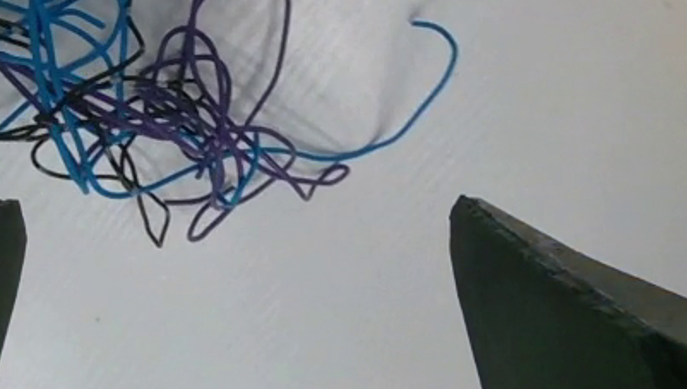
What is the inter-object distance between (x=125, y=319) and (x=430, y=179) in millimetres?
120

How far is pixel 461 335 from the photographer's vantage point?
1.053ft

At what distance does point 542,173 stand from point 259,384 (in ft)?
0.444

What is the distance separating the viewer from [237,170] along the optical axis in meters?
0.246

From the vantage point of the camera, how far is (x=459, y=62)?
25.4 cm

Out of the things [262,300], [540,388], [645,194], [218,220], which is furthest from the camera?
[645,194]

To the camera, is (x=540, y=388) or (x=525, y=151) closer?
(x=540, y=388)

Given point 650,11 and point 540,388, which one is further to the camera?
point 650,11

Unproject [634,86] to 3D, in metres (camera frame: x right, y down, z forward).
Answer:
(0.105, -0.040, 0.285)

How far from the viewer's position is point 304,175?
0.843ft

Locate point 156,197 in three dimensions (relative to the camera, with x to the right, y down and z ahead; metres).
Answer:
(-0.062, 0.001, 0.242)

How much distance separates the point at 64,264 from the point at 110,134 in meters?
0.053

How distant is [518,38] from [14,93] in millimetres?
165

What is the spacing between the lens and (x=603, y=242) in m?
0.320

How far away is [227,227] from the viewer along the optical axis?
0.843 ft

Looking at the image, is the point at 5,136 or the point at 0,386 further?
the point at 0,386

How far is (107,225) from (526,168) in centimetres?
15.4

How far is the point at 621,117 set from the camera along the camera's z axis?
29.0 cm

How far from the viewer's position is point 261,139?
24.4cm

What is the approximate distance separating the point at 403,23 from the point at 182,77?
73 millimetres

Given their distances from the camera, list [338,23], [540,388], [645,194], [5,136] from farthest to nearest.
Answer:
[645,194] > [338,23] > [5,136] > [540,388]

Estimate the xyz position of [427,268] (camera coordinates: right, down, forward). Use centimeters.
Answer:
(3.1, 2.8, 29.7)

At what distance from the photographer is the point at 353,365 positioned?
31.0 centimetres
